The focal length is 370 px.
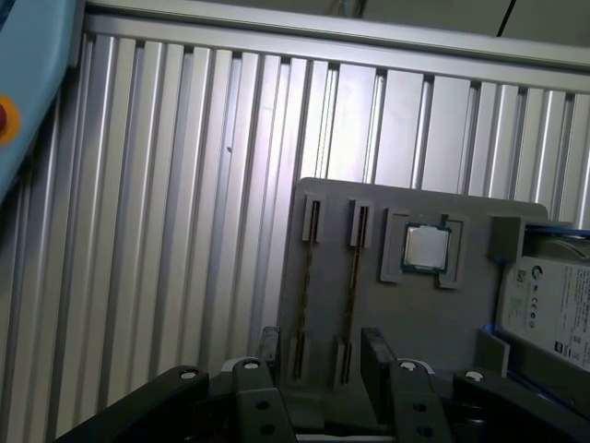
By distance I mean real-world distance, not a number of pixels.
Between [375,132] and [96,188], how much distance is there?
23.2cm

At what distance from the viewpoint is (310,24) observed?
293 millimetres

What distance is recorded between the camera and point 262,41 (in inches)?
11.58

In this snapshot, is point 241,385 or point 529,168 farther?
point 529,168

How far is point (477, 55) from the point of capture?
298mm

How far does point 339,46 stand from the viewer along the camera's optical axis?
29.5 cm

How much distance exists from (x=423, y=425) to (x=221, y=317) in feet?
0.783

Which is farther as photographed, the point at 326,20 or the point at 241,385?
the point at 326,20

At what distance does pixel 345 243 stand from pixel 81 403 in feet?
0.835

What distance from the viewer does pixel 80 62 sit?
11.48 inches

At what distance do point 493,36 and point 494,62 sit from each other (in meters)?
0.021

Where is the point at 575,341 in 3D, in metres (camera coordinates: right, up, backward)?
(0.165, -0.069, -0.213)

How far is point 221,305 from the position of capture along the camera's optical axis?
0.298 m

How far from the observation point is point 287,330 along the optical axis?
29.2 cm

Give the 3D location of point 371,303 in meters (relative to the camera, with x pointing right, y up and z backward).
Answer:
(0.061, -0.063, -0.293)

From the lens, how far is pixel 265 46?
29.4 centimetres

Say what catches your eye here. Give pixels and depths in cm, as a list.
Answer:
- ram (355, 278): 28.7 cm
- small square processor chip (426, 247): 28.0 cm
- grey parts holder (433, 315): 29.4 cm
